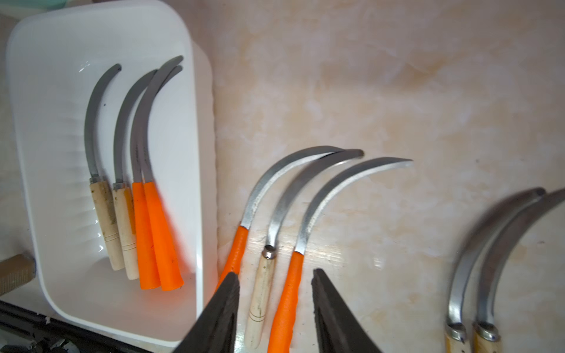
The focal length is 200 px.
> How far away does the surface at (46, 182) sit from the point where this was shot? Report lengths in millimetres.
268 mm
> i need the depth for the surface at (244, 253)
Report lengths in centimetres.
27.8 cm
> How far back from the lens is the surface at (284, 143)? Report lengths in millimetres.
249 mm
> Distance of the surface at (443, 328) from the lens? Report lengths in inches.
9.2 in
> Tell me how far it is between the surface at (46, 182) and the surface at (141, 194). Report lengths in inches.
4.6 in
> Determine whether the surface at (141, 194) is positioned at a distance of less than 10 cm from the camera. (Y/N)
N
